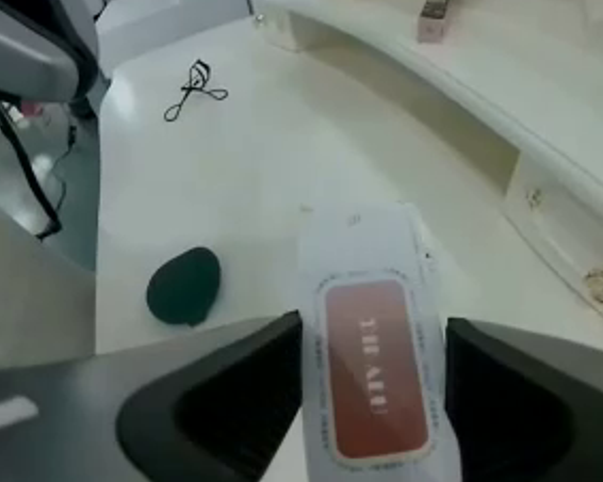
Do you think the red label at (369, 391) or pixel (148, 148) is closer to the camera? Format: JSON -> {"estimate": "red label at (369, 391)"}
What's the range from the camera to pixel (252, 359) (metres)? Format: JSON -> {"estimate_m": 0.084}
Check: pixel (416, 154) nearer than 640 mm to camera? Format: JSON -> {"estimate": true}
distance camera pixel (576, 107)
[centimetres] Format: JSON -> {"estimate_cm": 12.5}
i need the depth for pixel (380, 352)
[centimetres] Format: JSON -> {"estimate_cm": 10.2}
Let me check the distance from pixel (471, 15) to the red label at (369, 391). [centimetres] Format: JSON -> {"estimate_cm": 31.2}
